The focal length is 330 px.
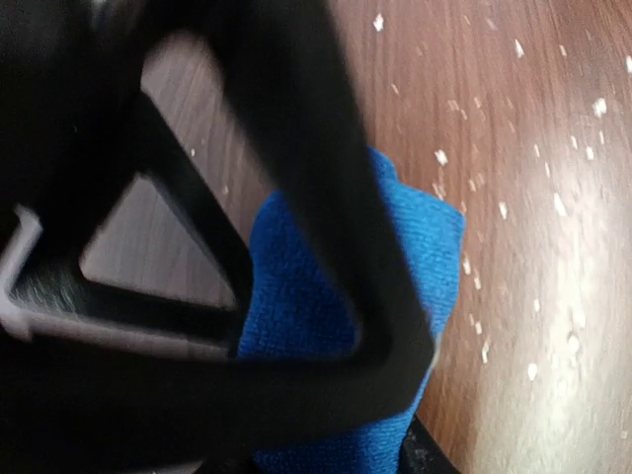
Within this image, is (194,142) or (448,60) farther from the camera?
(194,142)

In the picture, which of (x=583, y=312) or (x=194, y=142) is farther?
(x=194, y=142)

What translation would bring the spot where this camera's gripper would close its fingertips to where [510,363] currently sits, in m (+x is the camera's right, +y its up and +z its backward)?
(0.060, 0.014, -0.001)

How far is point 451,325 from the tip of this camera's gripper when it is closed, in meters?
0.050

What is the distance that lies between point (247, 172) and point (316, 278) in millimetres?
94

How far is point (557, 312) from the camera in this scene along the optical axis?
0.296 feet

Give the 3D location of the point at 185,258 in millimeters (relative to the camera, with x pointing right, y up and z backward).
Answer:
(-67, -5, -150)

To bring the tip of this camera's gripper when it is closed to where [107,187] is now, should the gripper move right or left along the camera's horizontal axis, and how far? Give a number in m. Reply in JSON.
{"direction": "left", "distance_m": 0.057}

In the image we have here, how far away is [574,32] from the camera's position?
0.095 m

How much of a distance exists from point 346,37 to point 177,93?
0.352 ft

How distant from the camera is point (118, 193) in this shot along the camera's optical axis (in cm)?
7.5

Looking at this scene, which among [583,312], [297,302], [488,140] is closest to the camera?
[297,302]

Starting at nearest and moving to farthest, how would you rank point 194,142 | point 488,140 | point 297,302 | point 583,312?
point 297,302, point 583,312, point 488,140, point 194,142

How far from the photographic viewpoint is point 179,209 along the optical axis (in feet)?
0.279

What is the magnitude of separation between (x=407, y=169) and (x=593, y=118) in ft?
0.259

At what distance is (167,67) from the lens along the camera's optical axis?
0.185 m

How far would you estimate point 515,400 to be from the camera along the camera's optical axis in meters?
0.090

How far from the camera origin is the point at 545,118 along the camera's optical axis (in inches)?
3.89

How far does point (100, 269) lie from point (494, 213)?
21.5cm

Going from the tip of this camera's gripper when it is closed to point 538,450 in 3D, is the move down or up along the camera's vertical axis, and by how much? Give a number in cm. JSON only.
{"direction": "down", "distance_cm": 1.7}

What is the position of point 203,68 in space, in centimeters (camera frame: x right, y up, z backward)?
(-7.1, 10.6, -16.9)

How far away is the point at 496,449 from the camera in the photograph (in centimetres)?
9.0

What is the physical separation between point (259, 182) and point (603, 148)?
141mm

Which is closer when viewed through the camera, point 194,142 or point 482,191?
point 482,191

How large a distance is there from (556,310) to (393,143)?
8.4cm

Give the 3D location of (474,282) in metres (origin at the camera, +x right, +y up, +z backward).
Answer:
(0.050, -0.012, -0.102)

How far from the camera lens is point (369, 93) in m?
0.127
